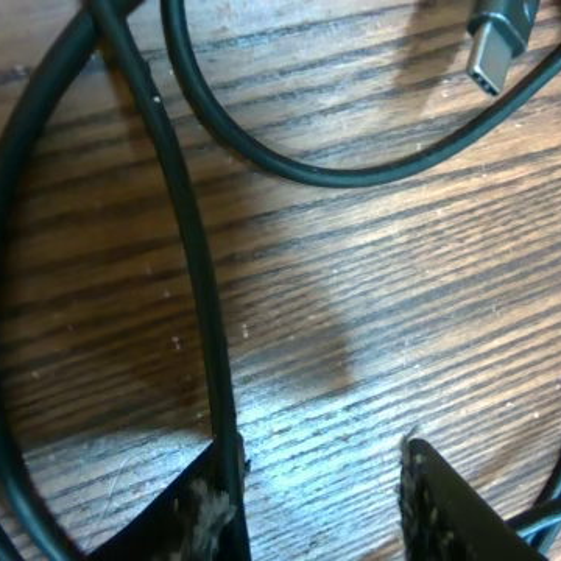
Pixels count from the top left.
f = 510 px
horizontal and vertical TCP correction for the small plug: Right 2.6 cm, then up 7.4 cm.
